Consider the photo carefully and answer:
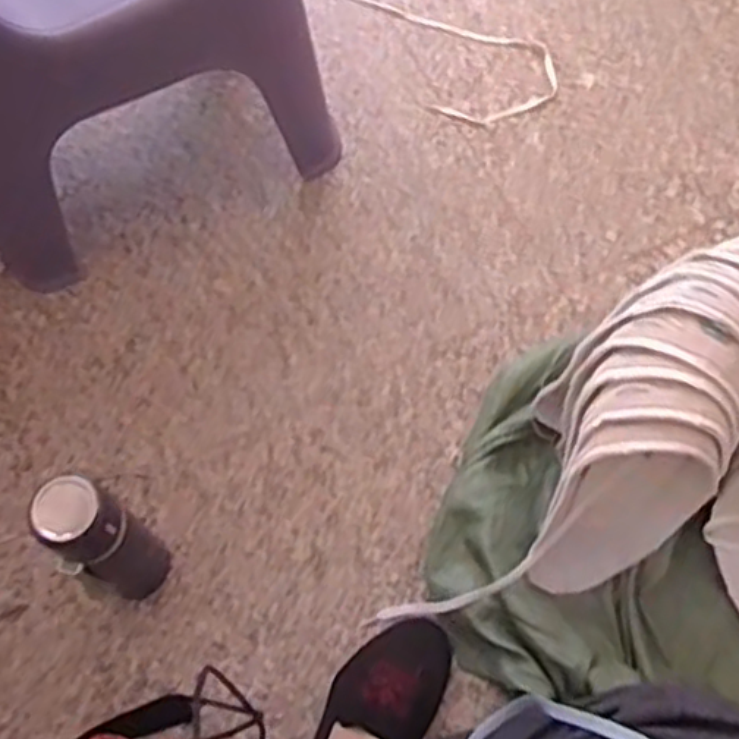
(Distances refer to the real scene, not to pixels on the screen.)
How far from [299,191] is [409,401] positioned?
0.30 meters

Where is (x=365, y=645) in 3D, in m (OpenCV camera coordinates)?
(-0.004, 0.266, 0.905)

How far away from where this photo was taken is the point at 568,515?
891 mm

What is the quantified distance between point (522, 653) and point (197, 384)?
0.44 metres

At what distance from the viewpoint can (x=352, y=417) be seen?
1003mm

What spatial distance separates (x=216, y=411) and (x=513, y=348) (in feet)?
1.09

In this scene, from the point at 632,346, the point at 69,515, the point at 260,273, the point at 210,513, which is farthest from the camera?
the point at 260,273

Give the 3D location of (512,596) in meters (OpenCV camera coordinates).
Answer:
(0.135, 0.213, 0.884)

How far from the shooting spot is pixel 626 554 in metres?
0.92

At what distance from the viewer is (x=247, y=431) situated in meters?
0.99

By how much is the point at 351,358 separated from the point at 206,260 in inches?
8.15

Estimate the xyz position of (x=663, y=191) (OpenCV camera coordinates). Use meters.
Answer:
(0.354, -0.215, 1.117)

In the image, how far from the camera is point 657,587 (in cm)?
91.6

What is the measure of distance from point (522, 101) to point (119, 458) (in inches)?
25.70

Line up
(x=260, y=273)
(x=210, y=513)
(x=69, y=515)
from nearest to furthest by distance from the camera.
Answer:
1. (x=69, y=515)
2. (x=210, y=513)
3. (x=260, y=273)

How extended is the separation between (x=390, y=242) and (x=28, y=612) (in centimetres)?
55.4

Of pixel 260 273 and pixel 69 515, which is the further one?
pixel 260 273

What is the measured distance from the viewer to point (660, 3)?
1219mm

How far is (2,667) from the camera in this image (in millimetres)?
898

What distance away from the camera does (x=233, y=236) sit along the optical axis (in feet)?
3.56

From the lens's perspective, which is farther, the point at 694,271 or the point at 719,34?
the point at 719,34

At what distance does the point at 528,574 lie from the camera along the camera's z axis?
35.88 inches

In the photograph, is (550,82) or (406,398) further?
(550,82)
